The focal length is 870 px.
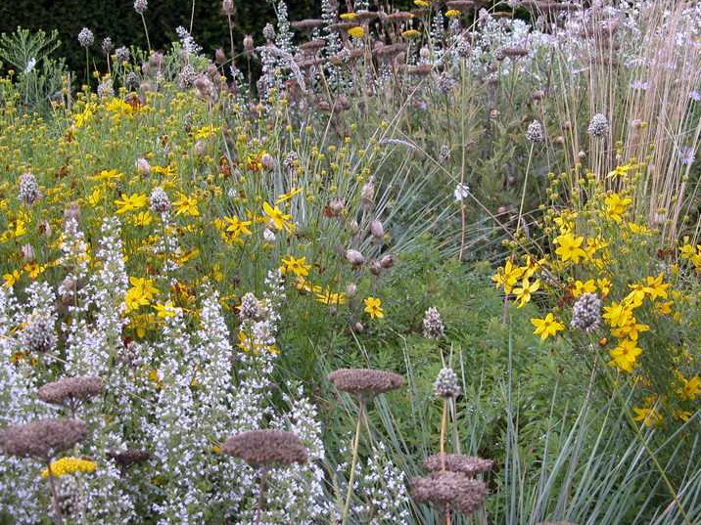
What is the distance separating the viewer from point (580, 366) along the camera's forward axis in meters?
2.57

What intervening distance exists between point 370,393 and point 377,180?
10.4 ft

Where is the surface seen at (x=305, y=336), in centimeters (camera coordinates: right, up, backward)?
(-15, -25, -289)

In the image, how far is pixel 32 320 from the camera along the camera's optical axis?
2.13 m

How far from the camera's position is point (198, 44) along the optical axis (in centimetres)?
817

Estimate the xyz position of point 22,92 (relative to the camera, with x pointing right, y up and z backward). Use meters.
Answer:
(-2.55, 1.32, -6.73)

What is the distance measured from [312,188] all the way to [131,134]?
78cm

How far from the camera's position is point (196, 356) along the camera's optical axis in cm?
246

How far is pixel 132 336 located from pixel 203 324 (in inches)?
25.2

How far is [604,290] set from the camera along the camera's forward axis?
2287mm

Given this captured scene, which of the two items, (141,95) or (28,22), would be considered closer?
(141,95)

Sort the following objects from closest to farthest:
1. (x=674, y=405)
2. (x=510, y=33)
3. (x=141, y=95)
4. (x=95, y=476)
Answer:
(x=95, y=476), (x=674, y=405), (x=141, y=95), (x=510, y=33)

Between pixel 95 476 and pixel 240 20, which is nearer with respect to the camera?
pixel 95 476

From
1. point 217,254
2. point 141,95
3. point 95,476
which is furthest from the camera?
point 141,95

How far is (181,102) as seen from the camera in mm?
4128

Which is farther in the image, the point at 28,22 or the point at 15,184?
the point at 28,22

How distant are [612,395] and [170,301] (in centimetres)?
132

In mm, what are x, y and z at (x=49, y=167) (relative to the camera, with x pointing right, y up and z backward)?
(-1205, 380, -3467)

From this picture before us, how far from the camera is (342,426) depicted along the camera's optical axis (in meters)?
2.56

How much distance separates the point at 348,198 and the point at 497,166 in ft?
3.40

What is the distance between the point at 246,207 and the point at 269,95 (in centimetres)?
175

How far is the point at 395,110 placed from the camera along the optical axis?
505 cm

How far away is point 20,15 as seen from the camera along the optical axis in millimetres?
8239
